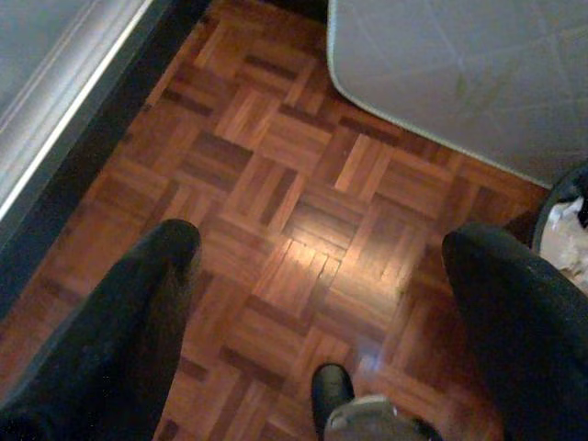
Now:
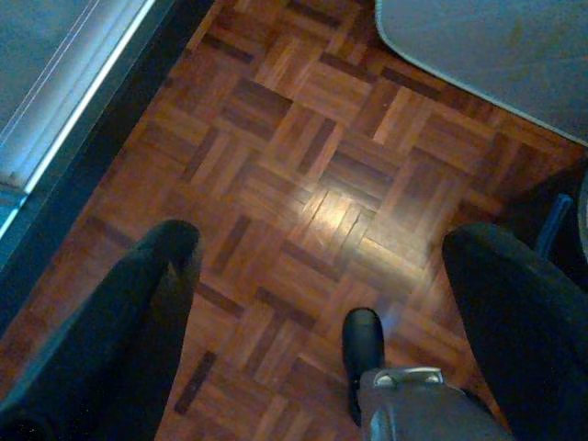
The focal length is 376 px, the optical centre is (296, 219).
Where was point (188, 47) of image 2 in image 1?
[148, 102]
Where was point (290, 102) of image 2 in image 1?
[251, 153]
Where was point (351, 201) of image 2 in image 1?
[316, 251]
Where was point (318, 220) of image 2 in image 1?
[282, 271]
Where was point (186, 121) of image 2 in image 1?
[146, 176]
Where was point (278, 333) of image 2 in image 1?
[245, 395]
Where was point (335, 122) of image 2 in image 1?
[297, 171]
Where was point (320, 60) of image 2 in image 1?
[279, 111]
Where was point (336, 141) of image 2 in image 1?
[298, 190]
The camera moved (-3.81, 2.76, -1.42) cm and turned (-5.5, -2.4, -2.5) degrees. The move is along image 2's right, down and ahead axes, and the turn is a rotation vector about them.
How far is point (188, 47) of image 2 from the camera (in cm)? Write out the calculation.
Same point in image 1: (148, 102)
Lens distortion: small
With the camera's turn undone = (148, 102) rotated by (5.5, 2.4, 2.5) degrees = (167, 57)
Shift in x = 167 - 188 = -21 px
Pixels from centre = 167 - 296 = -129 px
Depth = (focal length * move right - pixels from centre * move ahead) / shift = (376 * (-3.81) - (-129) * (-1.42)) / (-21) = (-1432.56 - 183.18) / (-21) = -1615.74 / (-21) = 76.9 cm
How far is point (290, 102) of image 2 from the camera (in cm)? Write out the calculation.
Same point in image 1: (251, 153)
Lens distortion: small
With the camera's turn undone = (251, 153) rotated by (5.5, 2.4, 2.5) degrees = (270, 114)
Shift in x = 270 - 290 = -20 px
Pixels from centre = 270 - 296 = -26 px
Depth = (focal length * move right - pixels from centre * move ahead) / shift = (376 * (-3.81) - (-26) * (-1.42)) / (-20) = (-1432.56 - 36.92) / (-20) = -1469.48 / (-20) = 73.5 cm
